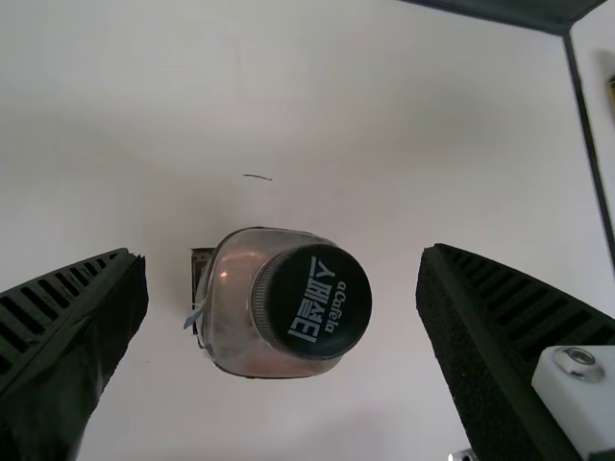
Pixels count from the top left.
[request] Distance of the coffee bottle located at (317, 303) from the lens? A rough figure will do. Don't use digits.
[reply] five inches
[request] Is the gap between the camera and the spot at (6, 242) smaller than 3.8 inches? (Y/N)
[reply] N
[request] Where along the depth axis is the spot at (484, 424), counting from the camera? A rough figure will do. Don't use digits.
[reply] three inches
